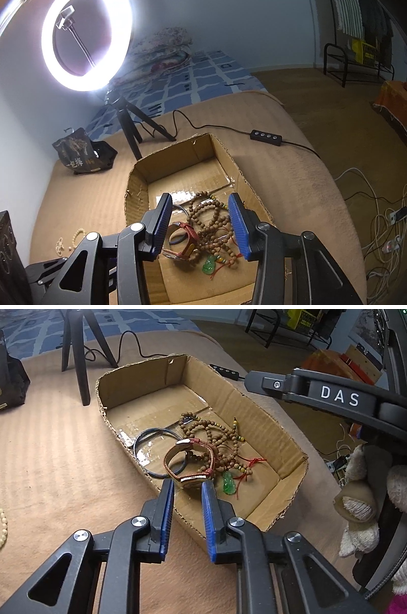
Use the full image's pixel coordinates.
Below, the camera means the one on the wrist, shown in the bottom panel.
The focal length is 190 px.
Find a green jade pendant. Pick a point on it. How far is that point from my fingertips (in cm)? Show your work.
Where the fingertips would meet: pixel (186, 487), depth ~ 13.1 cm
Green jade pendant: pixel (228, 485), depth ~ 22.4 cm
Forward = object depth - fingertip depth = 22.4 - 13.1 = 9.3 cm
Right of the fingertips ~ 5.1 cm
Down from the fingertips ~ 2.4 cm
Straight-line distance = sqrt(forward**2 + right**2 + down**2) = sqrt(9.3**2 + 5.1**2 + 2.4**2) = 10.9 cm
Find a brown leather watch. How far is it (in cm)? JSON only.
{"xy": [186, 463], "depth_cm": 24.0}
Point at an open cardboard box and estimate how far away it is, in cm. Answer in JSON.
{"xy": [263, 424], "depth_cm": 25.4}
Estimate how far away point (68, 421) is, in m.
0.248
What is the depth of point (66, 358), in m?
0.302
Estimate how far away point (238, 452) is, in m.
0.268
